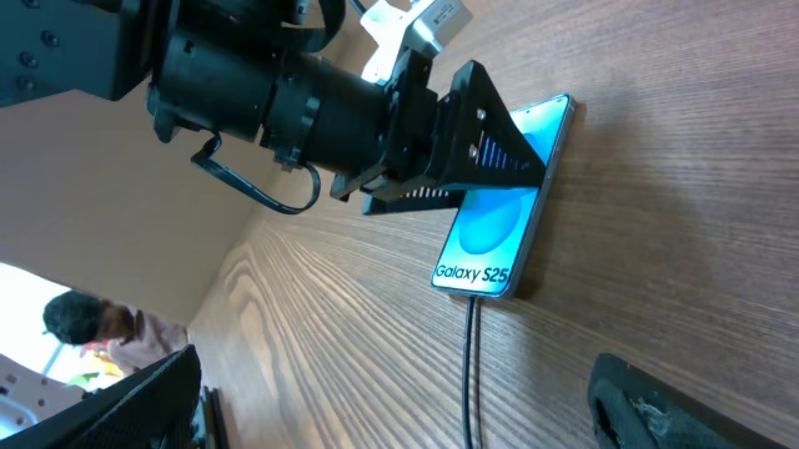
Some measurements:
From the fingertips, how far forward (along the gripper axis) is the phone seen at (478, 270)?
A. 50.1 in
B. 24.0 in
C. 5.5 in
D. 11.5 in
C. 5.5 in
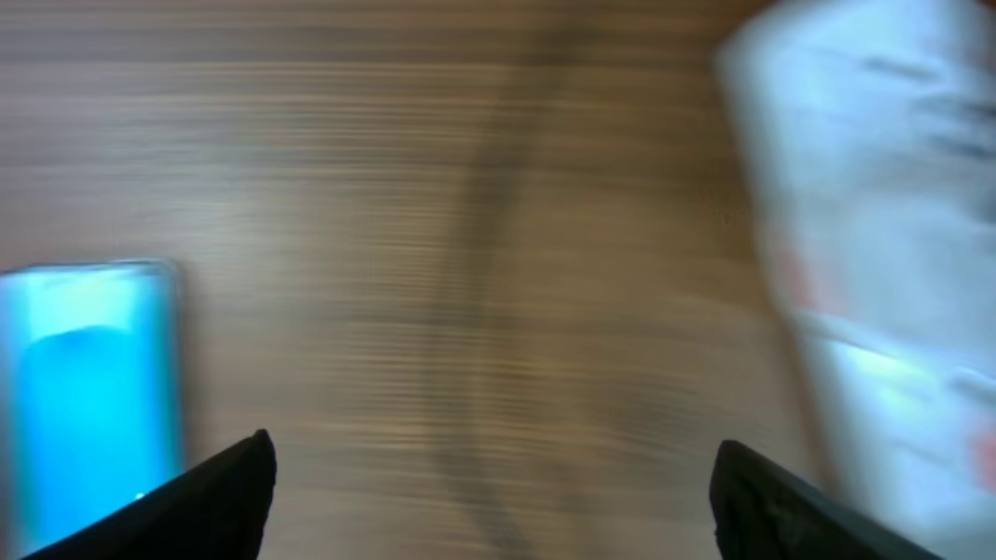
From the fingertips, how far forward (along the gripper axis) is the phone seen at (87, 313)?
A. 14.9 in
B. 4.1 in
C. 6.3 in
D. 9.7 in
B. 4.1 in
